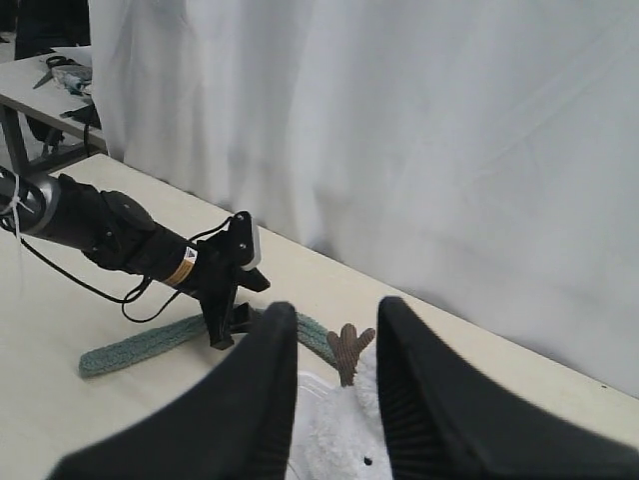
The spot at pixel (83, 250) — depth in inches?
Approx. 18.5 inches

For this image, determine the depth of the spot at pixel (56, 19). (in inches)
Approx. 58.9 inches

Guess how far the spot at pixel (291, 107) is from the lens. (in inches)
Approx. 29.1 inches

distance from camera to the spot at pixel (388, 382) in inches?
Approx. 4.1 inches

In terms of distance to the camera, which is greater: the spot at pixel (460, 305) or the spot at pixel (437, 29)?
The spot at pixel (460, 305)

